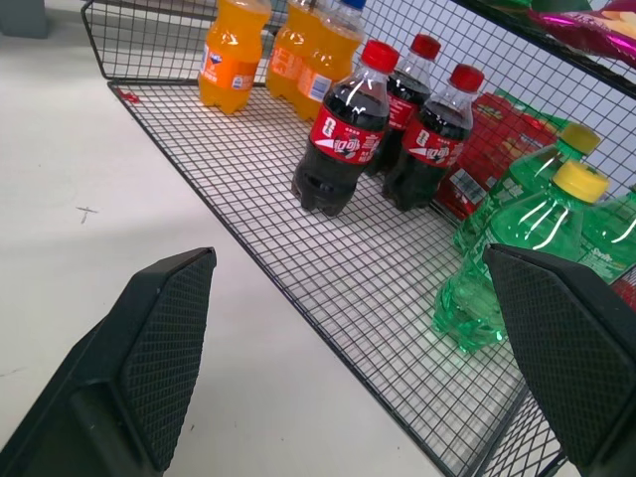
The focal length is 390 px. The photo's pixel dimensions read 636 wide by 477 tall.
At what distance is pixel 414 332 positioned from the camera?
0.318 metres

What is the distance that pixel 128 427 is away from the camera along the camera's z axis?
61 millimetres

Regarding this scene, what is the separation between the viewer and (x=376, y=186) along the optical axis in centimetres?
47.7

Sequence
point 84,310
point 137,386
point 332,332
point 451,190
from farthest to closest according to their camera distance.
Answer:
point 451,190, point 332,332, point 84,310, point 137,386

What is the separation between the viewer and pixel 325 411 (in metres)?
0.235

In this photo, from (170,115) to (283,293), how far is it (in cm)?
25.1

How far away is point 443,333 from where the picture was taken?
1.083 ft

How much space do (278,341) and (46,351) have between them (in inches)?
5.12

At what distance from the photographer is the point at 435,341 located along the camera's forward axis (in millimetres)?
319

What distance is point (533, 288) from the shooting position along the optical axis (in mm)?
81

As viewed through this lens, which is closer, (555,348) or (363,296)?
(555,348)

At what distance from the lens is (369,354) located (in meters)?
0.282

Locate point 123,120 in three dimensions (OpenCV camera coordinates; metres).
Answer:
(-0.184, -0.115, 0.382)

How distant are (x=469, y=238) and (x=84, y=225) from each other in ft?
1.183

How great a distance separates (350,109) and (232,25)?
0.178 meters

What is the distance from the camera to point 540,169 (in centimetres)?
36.0

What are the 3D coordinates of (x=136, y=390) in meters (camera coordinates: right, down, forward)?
(-0.028, 0.024, 0.061)

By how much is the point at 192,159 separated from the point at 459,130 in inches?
10.57

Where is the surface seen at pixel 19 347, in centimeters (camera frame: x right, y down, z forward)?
(-14.8, 5.5, 19.7)

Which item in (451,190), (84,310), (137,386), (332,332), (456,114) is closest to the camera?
(137,386)

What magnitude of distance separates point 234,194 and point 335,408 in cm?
20.9

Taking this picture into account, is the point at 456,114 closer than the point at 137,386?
No
